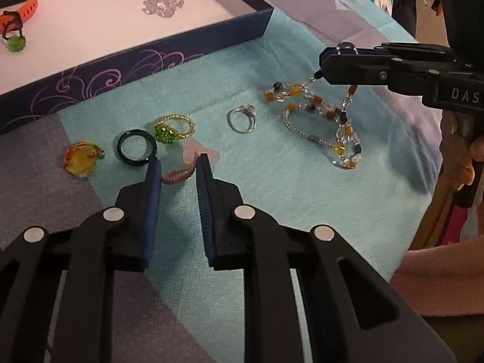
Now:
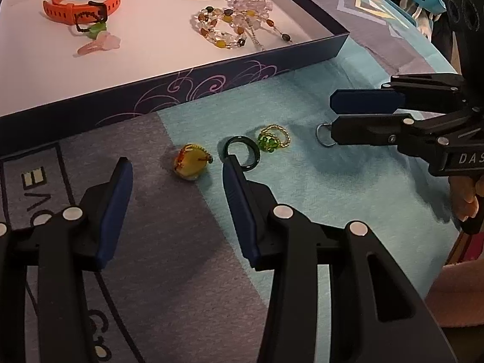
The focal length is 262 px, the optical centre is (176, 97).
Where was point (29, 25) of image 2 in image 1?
out of view
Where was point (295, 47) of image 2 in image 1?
[204, 30]
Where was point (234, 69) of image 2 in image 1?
[129, 61]
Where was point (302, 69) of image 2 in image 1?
[219, 52]
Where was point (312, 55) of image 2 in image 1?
[229, 36]
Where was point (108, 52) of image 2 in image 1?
[21, 57]
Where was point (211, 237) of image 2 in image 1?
hidden
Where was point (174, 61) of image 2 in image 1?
[78, 60]
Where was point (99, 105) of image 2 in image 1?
out of view
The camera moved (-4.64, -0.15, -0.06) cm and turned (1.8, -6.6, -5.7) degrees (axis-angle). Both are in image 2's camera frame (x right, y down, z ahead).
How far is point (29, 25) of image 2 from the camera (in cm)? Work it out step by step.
Match in image 1: out of view, so can't triangulate
Depth: about 20.3 cm
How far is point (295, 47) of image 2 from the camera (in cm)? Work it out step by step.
Match in image 1: (204, 30)
Lens distortion: too large to triangulate
Depth: about 17.5 cm
